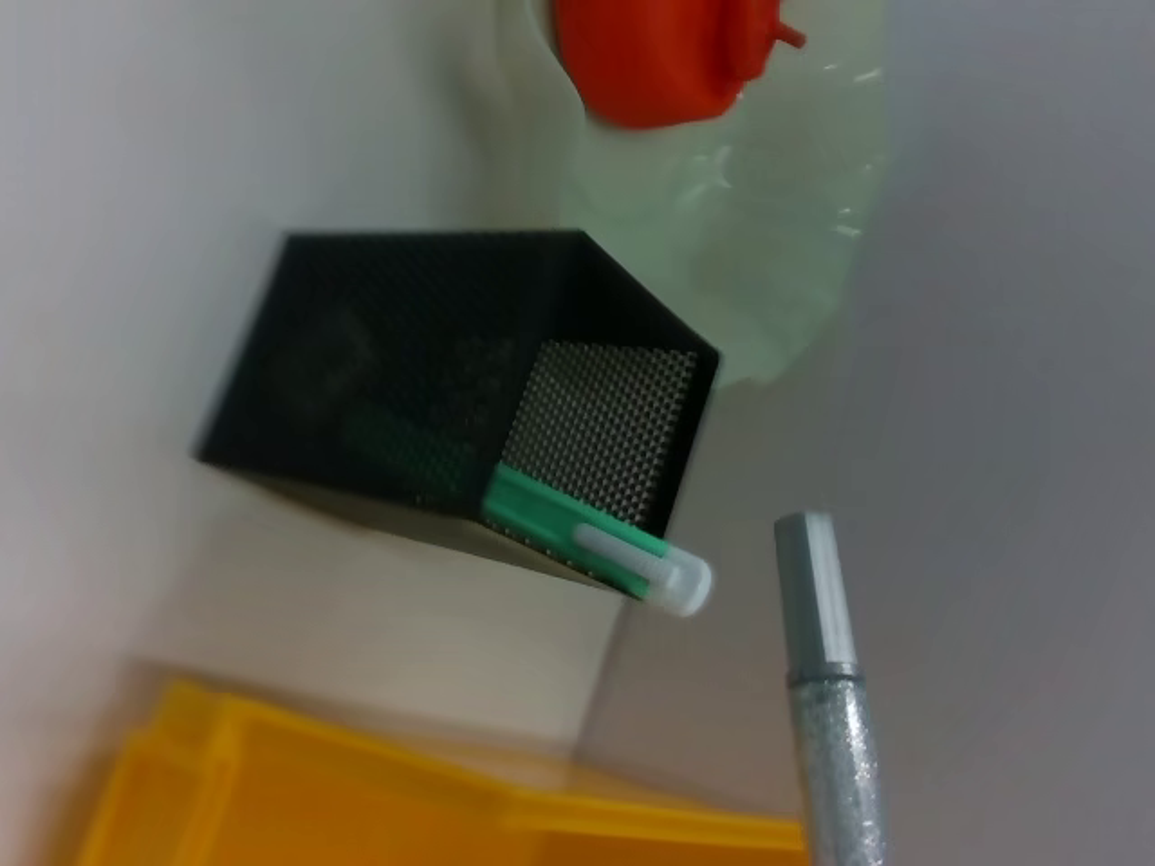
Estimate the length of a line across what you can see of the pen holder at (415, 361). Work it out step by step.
Physical span ≈ 12.6 cm
Opposite edges: (259, 312), (691, 446)
Apparent span = √((691 − 259)² + (446 − 312)²) = 452 px
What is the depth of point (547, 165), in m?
0.353
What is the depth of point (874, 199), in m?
0.470
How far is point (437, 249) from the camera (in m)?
0.269
